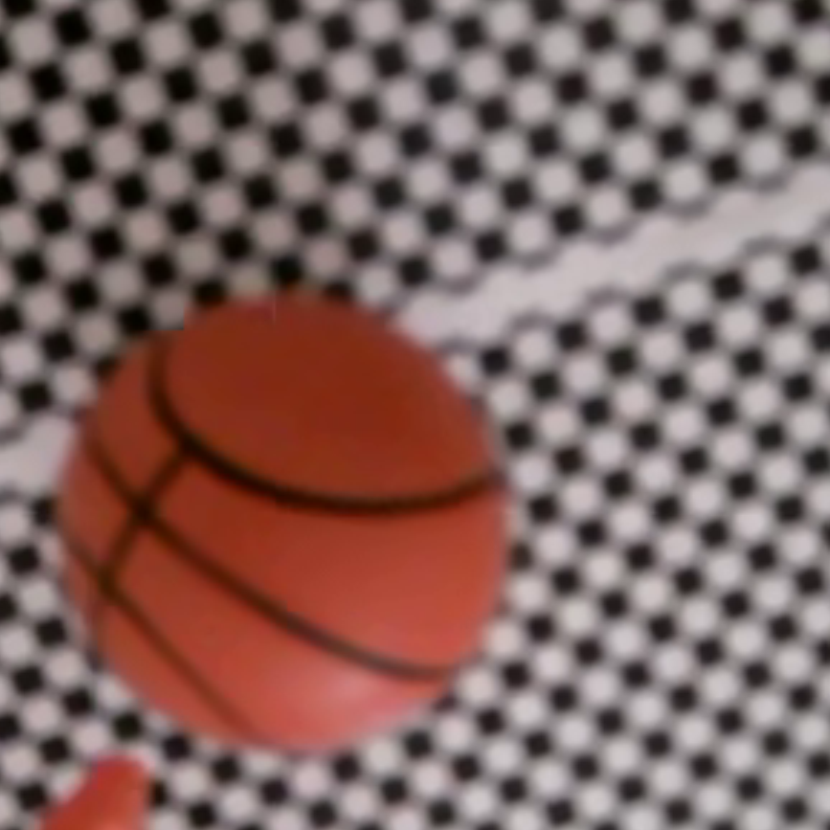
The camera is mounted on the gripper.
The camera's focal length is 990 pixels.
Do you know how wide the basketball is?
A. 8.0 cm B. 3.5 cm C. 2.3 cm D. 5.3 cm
D. 5.3 cm
